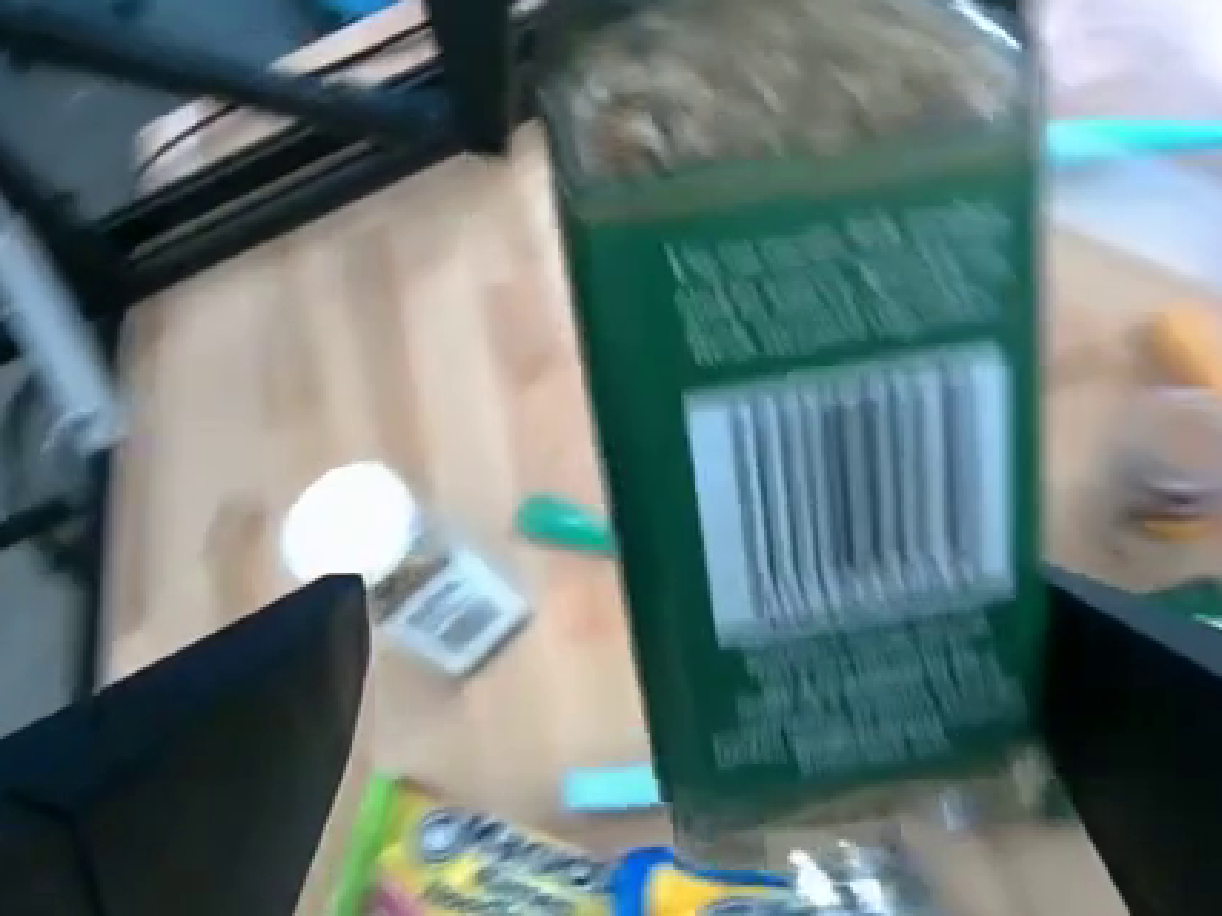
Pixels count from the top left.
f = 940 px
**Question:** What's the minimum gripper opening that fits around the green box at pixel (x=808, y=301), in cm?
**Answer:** About 4.0 centimeters, judging by the image.

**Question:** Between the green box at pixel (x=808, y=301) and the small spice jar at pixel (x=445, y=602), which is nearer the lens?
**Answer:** The green box is the nearer one.

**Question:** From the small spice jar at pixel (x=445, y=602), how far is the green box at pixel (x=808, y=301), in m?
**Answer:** That's roughly 0.289 meters.

